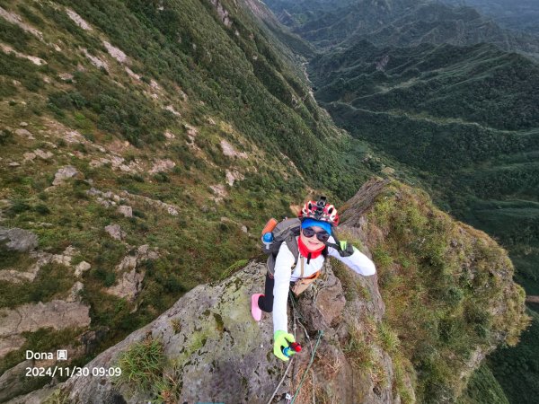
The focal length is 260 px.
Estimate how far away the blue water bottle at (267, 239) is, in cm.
519.5
